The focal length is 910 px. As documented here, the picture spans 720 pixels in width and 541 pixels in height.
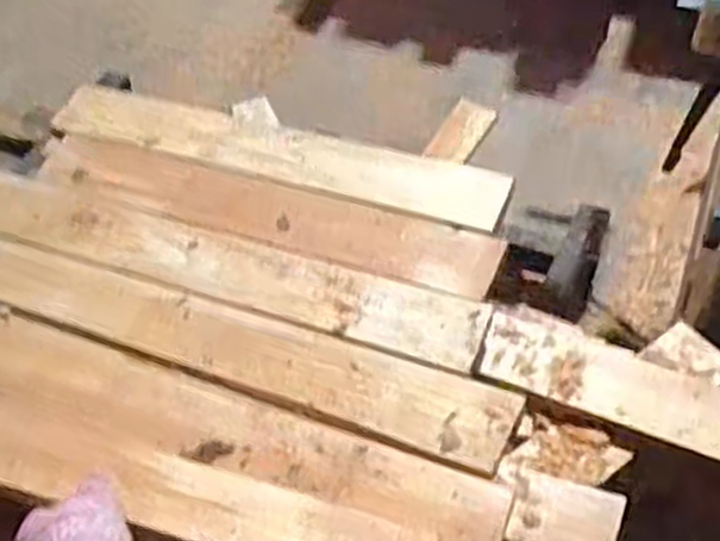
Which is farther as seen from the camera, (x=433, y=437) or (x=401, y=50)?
(x=401, y=50)

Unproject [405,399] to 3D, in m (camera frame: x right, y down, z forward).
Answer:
(0.036, 0.104, 0.732)

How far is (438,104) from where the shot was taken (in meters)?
2.307

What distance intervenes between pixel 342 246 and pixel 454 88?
1.545 m

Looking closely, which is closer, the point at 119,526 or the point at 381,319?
the point at 119,526

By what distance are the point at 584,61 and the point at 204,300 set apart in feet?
5.519

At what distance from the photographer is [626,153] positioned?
1904 millimetres

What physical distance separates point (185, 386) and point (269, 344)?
80mm

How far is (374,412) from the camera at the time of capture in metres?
0.724

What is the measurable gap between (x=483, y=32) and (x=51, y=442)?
70.20 inches

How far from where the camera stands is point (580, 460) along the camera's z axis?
82.3 centimetres

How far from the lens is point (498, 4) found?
2.228 metres

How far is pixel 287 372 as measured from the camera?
756 mm

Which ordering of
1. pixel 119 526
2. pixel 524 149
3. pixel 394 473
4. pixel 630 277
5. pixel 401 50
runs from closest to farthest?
pixel 119 526
pixel 394 473
pixel 630 277
pixel 524 149
pixel 401 50

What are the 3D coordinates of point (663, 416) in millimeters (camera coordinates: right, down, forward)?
(273, 132, 827)

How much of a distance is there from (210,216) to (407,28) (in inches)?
58.74

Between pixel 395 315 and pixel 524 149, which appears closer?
pixel 395 315

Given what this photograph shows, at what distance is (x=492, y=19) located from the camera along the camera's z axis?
2.238 metres

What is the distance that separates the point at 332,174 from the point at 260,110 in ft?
2.768

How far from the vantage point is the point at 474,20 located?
2241 mm

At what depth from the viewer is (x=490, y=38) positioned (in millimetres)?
2260

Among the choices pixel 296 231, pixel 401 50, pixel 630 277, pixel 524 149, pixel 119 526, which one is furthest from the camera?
pixel 401 50

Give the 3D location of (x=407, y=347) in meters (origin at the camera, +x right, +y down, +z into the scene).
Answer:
(0.040, 0.064, 0.759)
